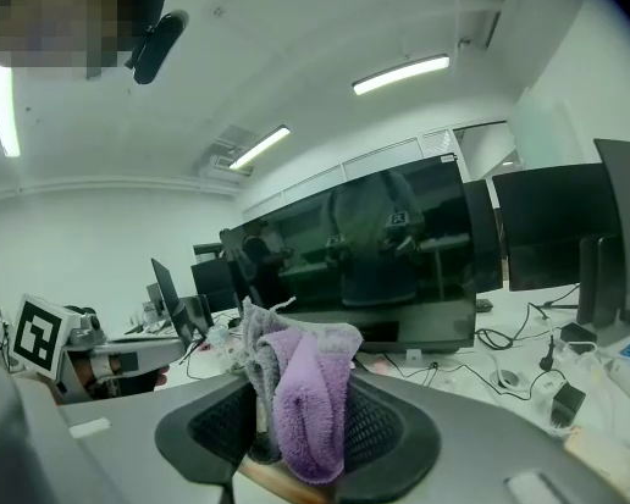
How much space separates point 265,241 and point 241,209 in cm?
398.4

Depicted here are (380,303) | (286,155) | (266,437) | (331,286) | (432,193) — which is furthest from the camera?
(286,155)

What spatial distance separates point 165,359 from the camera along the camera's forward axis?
140mm

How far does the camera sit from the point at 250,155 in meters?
2.737

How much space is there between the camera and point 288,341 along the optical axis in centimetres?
9.3

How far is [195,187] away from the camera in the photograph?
10.209 feet

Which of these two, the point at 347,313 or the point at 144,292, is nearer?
the point at 347,313

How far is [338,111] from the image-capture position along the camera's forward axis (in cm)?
277.7

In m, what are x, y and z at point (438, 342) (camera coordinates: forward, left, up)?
(0.321, -0.263, -0.179)

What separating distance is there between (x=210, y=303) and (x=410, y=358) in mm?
1144

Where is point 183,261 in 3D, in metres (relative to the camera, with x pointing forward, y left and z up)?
(2.901, 2.395, -0.128)

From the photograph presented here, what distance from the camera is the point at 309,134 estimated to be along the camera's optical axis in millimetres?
3063

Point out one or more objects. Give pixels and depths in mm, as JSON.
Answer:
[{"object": "cloth", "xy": [304, 406], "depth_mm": 66}]

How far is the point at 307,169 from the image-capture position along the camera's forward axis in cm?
320.7

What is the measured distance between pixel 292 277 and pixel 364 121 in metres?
3.233

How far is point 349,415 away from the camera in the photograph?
0.073 metres

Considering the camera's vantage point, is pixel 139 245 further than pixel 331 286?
Yes

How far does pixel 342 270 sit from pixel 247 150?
2.974 metres
